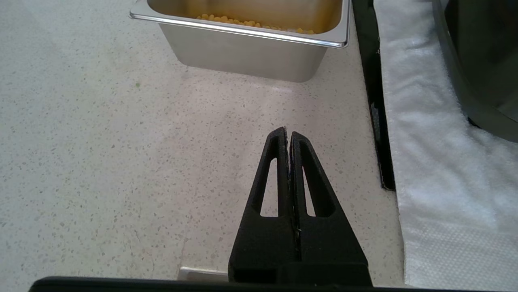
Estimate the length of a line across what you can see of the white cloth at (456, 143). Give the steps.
True size ≈ 12.6 cm
Endpoints: (391, 151), (503, 139)
Size in pixels = √((503 − 391)² + (151 − 139)²) = 113 px
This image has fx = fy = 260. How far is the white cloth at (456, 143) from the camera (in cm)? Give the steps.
Distance = focal length × true size / size in pixels = 260 × 12.6 / 113 = 29.0 cm
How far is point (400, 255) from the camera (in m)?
0.24
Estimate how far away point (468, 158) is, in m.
0.28
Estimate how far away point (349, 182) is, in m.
0.27
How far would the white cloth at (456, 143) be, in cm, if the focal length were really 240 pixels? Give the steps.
Distance = focal length × true size / size in pixels = 240 × 12.6 / 113 = 26.8 cm
